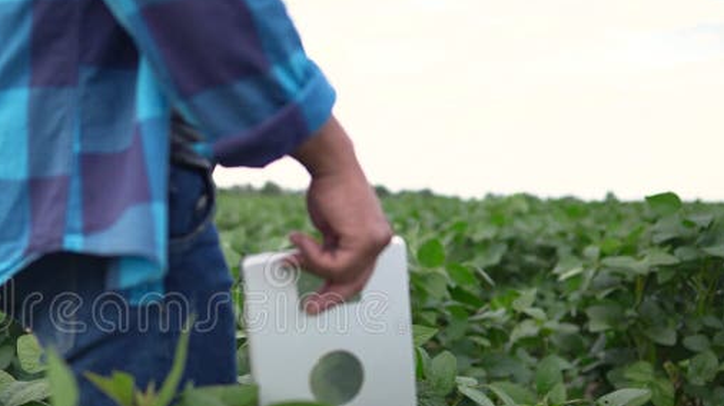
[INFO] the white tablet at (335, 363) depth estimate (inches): 51
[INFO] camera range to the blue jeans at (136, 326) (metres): 1.24
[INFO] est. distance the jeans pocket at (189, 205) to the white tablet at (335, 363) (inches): 9
